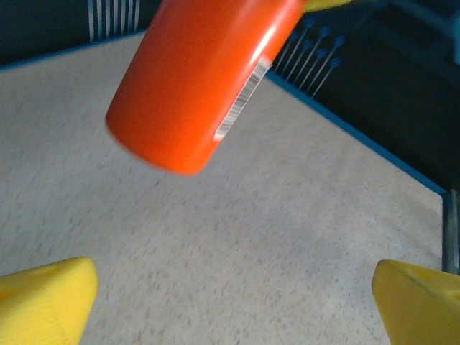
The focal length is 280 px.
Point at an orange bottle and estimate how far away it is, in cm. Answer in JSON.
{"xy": [205, 54], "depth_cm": 10.5}
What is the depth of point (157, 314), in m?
0.275
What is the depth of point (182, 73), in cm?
10.8
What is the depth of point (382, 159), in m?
0.585
